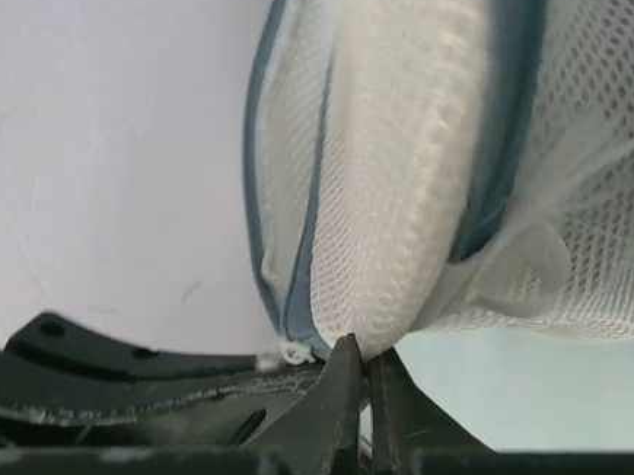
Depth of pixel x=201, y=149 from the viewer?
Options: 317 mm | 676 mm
676 mm
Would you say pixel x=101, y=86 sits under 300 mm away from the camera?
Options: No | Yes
No
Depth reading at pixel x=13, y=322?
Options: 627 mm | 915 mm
627 mm
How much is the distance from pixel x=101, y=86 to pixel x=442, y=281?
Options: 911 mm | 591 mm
591 mm
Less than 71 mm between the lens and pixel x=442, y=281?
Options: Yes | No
No
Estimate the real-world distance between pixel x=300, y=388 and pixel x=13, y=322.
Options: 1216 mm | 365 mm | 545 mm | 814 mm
545 mm
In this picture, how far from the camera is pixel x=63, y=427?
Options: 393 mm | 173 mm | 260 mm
173 mm
